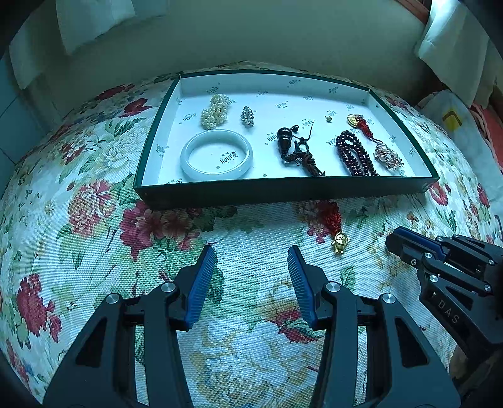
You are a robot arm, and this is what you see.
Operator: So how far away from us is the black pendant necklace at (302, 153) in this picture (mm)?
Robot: It's about 179 millimeters away.
